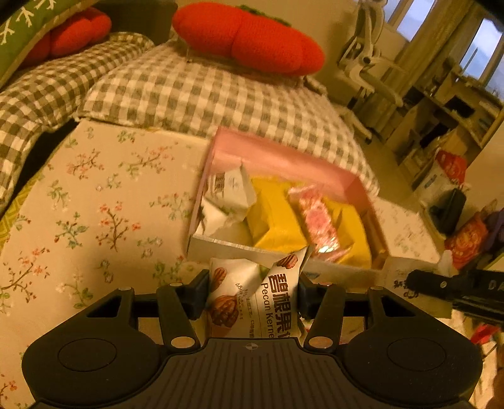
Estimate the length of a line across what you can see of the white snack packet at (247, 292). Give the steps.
Physical size ≈ 4.4 cm
Edge pixels: (209, 292), (296, 292)
Size in the image = 296 − 209 = 87 px
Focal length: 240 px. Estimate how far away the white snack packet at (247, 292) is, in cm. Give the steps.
Distance = focal length × physical size ÷ size in the image = 240 × 4.4 ÷ 87 = 12.1 cm
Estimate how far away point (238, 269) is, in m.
0.121
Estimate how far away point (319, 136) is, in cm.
38.8
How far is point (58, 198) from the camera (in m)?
0.195
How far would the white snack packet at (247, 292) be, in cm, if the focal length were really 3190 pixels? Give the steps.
Distance = focal length × physical size ÷ size in the image = 3190 × 4.4 ÷ 87 = 161.3 cm
